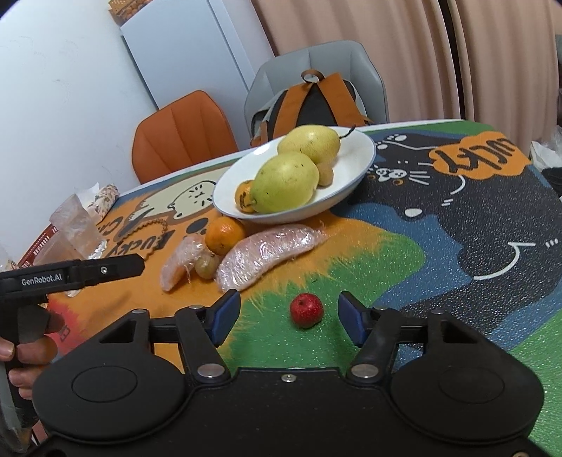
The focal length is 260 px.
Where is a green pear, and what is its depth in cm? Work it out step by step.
Pixel: (285, 181)
Opposite edges: (250, 189), (318, 174)
Size in the image = √((318 - 250)² + (189 - 174)²) = 70 px
Real size ≈ 7.2 cm
Depth = focal length · real size / size in the image = 260 · 7.2 / 70 = 26.7 cm
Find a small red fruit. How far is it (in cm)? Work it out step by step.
Pixel: (307, 310)
Opposite edges: (298, 294), (313, 325)
Size in the image = √((313 - 298)² + (325 - 294)²) = 34 px
Real size ≈ 2.5 cm
Depth = focal length · real size / size in the image = 260 · 2.5 / 34 = 19.1 cm
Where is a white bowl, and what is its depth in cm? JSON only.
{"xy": [355, 156], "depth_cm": 30.2}
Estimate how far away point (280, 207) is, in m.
0.256
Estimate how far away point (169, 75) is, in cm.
95.6
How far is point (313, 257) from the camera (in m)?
0.236
